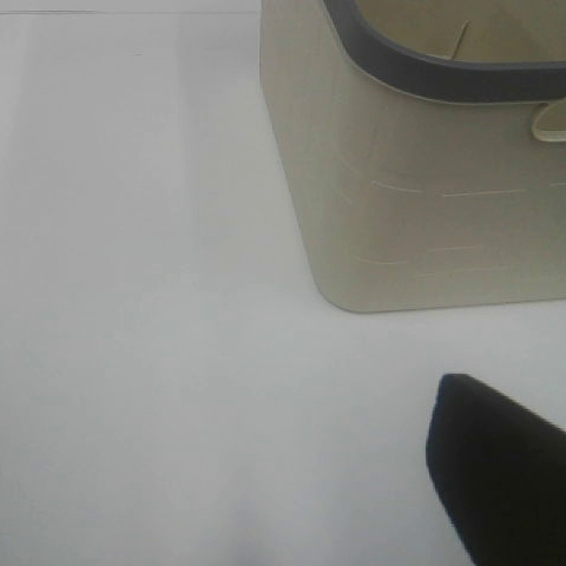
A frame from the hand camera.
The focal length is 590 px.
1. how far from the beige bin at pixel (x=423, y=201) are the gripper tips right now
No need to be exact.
24 centimeters
